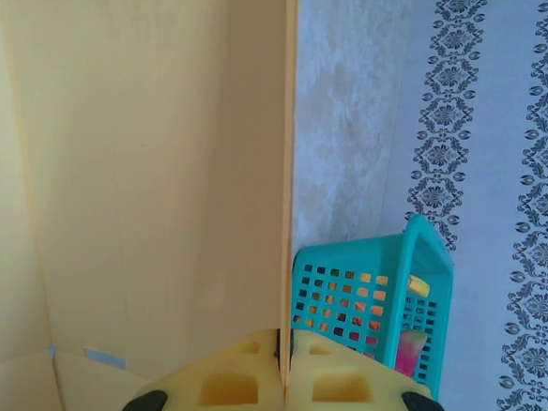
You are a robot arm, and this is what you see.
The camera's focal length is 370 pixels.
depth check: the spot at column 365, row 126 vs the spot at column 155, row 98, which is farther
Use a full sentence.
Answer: As for the spot at column 365, row 126 and the spot at column 155, row 98, the farther away is the spot at column 365, row 126.
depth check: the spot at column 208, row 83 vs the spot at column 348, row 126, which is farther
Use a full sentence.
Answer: As for the spot at column 208, row 83 and the spot at column 348, row 126, the farther away is the spot at column 348, row 126.
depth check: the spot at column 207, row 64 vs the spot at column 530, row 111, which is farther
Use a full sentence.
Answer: As for the spot at column 207, row 64 and the spot at column 530, row 111, the farther away is the spot at column 530, row 111.
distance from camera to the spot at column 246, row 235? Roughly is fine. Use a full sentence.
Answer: The distance from the camera to the spot at column 246, row 235 is 13 cm.
